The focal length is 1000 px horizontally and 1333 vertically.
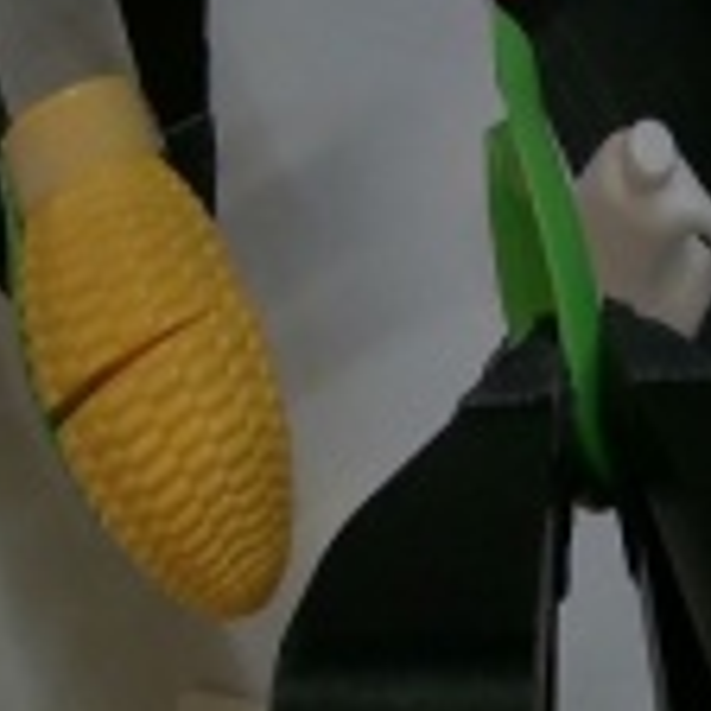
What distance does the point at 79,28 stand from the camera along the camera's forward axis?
314 millimetres

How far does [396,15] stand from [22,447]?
0.463 feet

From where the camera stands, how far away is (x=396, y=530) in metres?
0.090

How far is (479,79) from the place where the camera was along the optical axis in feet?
0.994

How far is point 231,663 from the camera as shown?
10.25 inches

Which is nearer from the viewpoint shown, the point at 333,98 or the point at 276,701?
the point at 276,701

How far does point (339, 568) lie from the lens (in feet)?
0.283

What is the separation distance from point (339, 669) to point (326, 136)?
234 millimetres

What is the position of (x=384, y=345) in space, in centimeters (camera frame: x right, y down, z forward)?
(0.8, -0.2, 28.1)

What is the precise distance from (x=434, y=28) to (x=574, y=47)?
4.4 centimetres

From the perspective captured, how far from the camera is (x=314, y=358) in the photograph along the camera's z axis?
28.0cm

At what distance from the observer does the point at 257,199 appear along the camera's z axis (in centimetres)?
29.5

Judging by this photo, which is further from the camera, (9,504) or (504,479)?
(9,504)

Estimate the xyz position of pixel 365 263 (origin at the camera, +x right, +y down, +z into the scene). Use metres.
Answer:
(0.003, -0.020, 0.288)

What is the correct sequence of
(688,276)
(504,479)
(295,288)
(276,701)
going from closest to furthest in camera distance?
(276,701), (504,479), (688,276), (295,288)

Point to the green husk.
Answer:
[536,225]

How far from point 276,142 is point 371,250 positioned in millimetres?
39

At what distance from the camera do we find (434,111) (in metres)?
0.300
